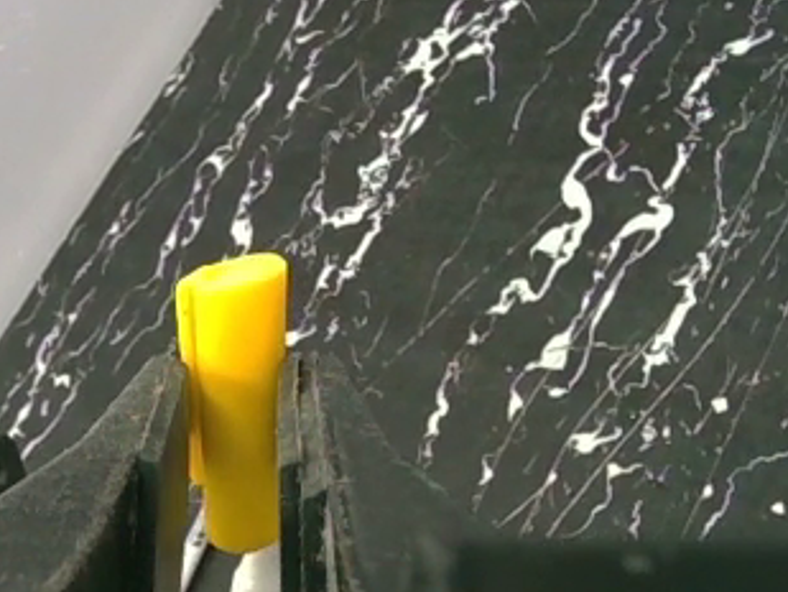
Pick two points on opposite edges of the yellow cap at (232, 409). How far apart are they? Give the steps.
Actual size ~ 3.9 cm
Edges: (232, 261), (232, 552)
Size in the image = 552 - 261 = 291 px
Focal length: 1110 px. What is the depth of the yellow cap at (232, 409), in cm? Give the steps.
Distance from the camera = focal length * actual size / size in the image = 1110 * 3.9 / 291 = 14.9 cm
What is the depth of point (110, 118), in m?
0.831
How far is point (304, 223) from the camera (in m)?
0.646
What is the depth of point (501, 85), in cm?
61.1
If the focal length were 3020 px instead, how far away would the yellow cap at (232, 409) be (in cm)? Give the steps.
Distance from the camera = focal length * actual size / size in the image = 3020 * 3.9 / 291 = 40.5 cm
